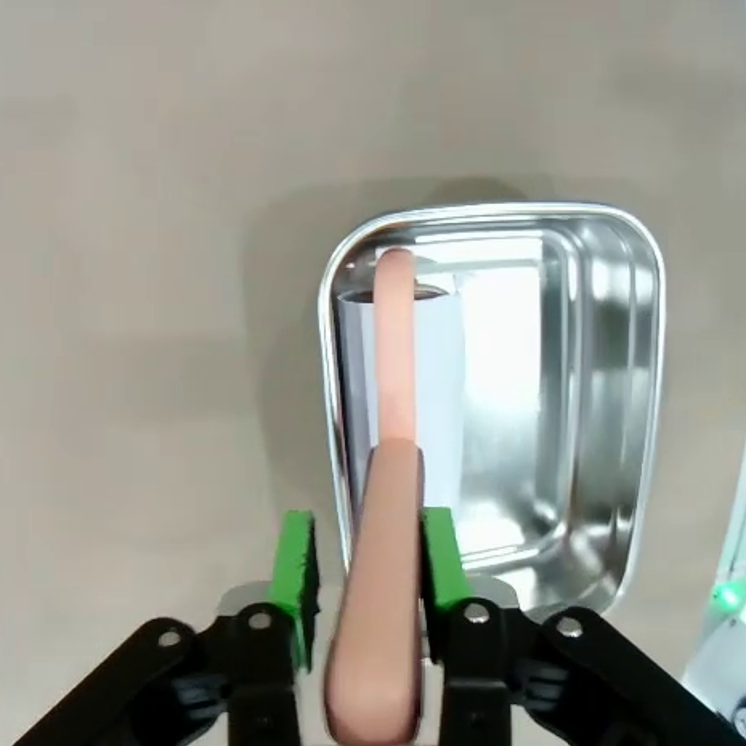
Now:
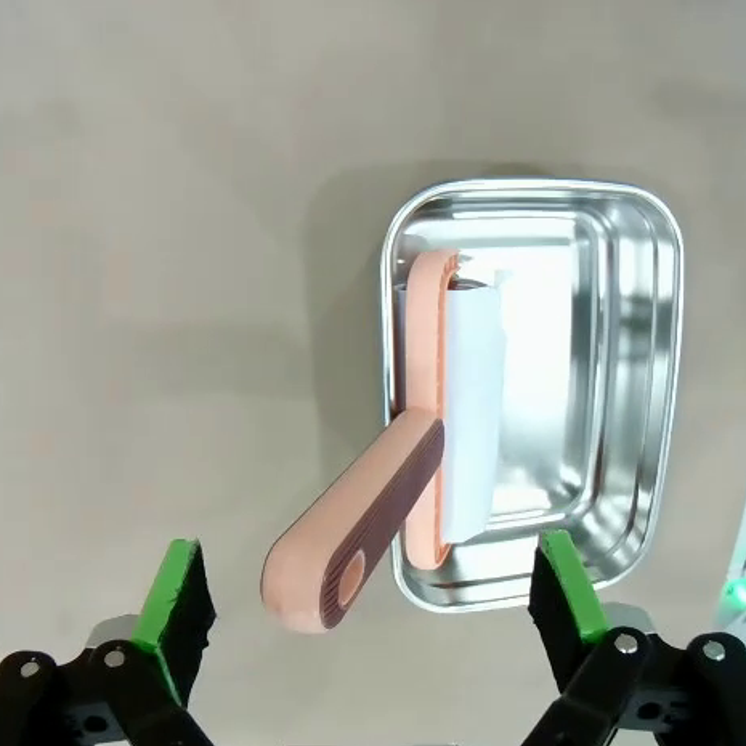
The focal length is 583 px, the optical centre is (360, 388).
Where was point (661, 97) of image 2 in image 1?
[636, 95]
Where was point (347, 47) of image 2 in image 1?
[285, 55]
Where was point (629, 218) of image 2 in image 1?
[602, 237]
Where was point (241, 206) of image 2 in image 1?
[175, 236]
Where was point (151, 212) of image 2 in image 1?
[81, 247]
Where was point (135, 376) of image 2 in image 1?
[76, 421]
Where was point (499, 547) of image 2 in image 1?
hidden
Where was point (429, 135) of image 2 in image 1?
[378, 149]
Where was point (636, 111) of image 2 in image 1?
[608, 112]
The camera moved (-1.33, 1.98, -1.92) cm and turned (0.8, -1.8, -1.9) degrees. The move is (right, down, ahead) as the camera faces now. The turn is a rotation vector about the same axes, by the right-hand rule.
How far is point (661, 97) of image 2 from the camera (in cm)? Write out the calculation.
Same point in image 1: (636, 95)
Lens distortion: too large to triangulate
Depth: about 24.2 cm
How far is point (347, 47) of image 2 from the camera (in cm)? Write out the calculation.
Same point in image 1: (285, 55)
Lens distortion: too large to triangulate
Depth: about 22.7 cm
